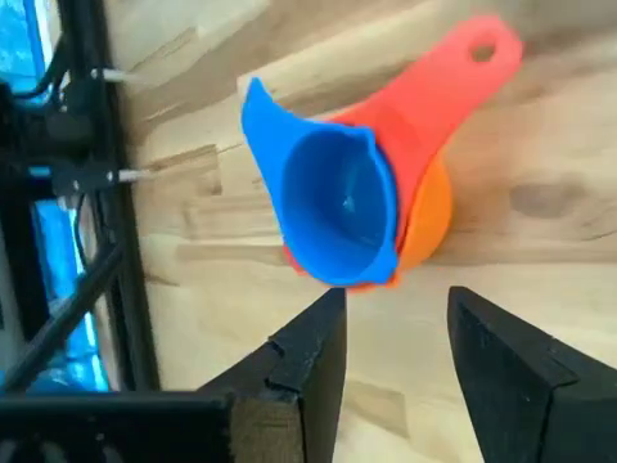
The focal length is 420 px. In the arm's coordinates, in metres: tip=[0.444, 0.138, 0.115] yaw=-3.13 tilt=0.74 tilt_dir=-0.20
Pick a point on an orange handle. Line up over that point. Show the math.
Orange handle: at (419, 108)
Spot straight below the gripper: (551, 233)
Error right in the image ~ -0.040 m
Error up in the image ~ 0.055 m
Image right, in the arm's axes = (cos(yaw), sin(yaw)) = (cos(-3.13), sin(-3.13)) = (-1.000, -0.012)
Image up, in the arm's axes = (-sin(yaw), cos(yaw)) = (0.012, -1.000)
Move = error right * image right + error up * image up = -0.040 * (-1.000, -0.012) + 0.055 * (0.012, -1.000) = (0.041, -0.055) m
New position = tip + move = (0.444, 0.138) + (0.041, -0.055) = (0.485, 0.083) m
Distance to move = sqrt(0.041**2 + (-0.055)**2) = 0.069 m
Lined up before moving (within 0.02 m)? 0.069 >= 0.02, so no
